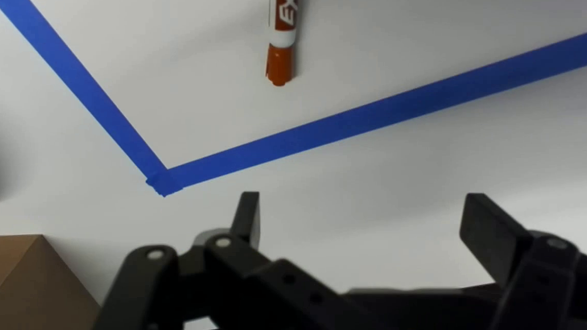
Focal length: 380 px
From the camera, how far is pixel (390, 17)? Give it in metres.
0.236 m

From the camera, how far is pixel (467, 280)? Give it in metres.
0.409 m

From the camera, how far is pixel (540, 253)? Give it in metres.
0.111 m

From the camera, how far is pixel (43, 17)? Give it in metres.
0.246 m

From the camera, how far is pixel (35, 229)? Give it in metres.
0.391 m

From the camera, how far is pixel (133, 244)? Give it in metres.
0.399 m

